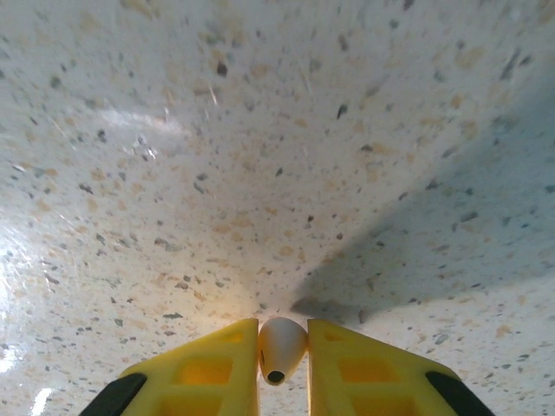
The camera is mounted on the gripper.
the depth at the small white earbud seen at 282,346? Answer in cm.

8.5

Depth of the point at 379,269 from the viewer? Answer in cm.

8.4

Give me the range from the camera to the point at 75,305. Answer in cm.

9.8

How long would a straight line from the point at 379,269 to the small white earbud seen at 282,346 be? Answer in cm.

3.1

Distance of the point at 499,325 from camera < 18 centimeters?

yes

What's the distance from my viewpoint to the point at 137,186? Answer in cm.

7.2

